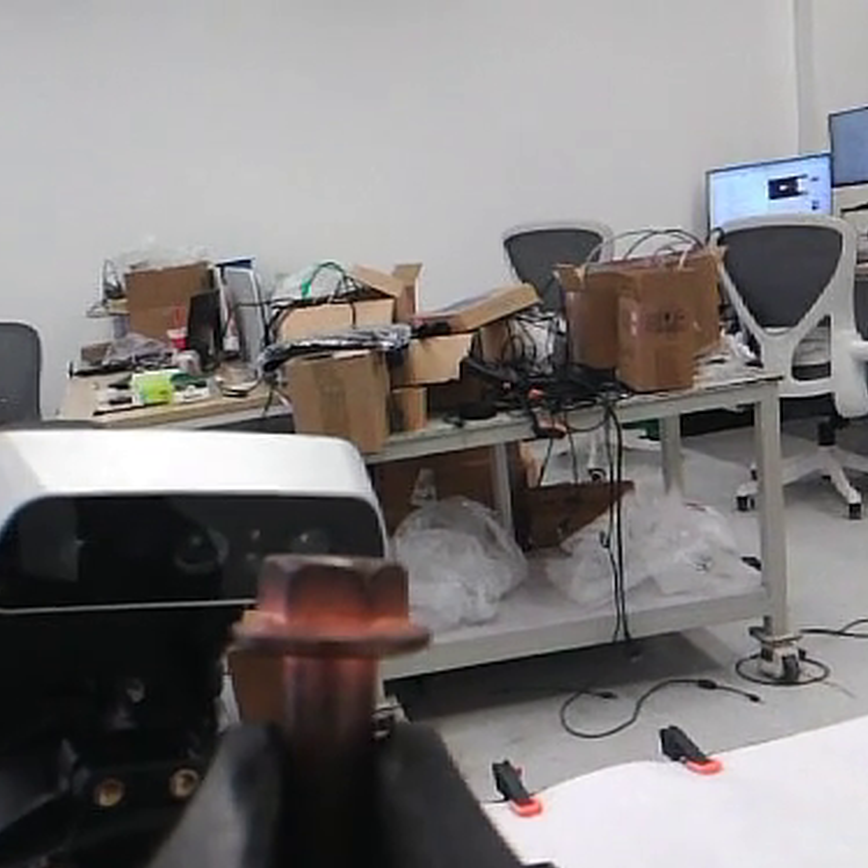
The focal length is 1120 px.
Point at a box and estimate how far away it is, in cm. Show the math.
Location: (340, 393)
Edges: (291, 401), (386, 401)
Span in pixels = 386 - 291 = 95 px
Actual span ≈ 21.8 cm
Distance = focal length * actual span / span in pixels = 1120 * 21.8 / 95 = 257.0 cm
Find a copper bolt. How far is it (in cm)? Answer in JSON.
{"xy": [333, 613], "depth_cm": 10.5}
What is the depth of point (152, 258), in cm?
454.5
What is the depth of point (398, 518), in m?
3.233
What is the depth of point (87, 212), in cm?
445.8
